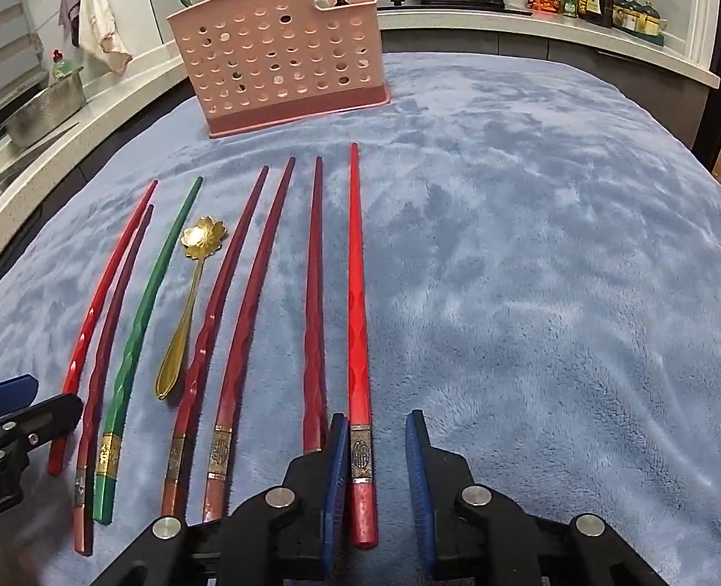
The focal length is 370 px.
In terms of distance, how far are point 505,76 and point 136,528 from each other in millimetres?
484

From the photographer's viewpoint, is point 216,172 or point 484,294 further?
point 216,172

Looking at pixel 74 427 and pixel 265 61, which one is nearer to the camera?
pixel 74 427

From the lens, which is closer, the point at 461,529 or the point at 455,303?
the point at 461,529

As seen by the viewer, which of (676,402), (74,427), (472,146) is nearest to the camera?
(676,402)

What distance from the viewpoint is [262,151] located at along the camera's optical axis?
0.890 ft

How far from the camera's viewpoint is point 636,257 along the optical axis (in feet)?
0.488

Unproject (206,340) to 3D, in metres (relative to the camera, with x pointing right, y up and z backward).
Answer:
(-0.067, -0.019, -0.153)

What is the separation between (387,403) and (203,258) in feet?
0.442

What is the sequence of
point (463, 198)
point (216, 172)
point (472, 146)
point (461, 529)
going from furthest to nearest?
point (216, 172)
point (472, 146)
point (463, 198)
point (461, 529)

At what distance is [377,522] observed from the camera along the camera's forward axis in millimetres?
98

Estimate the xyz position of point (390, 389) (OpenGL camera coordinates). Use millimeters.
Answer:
(10, -34, -128)

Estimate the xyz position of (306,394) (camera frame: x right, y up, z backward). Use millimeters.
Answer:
(-20, -36, -130)

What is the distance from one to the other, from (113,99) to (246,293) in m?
0.941

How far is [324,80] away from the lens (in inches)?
11.71

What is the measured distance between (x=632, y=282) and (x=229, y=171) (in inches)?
10.60

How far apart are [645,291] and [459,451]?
0.115m

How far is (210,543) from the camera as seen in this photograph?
6.3 centimetres

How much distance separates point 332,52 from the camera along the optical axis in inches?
10.90

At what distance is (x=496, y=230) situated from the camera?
0.175 meters

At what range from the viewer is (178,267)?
0.646 feet

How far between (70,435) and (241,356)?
0.105 metres

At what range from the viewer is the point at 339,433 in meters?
0.109
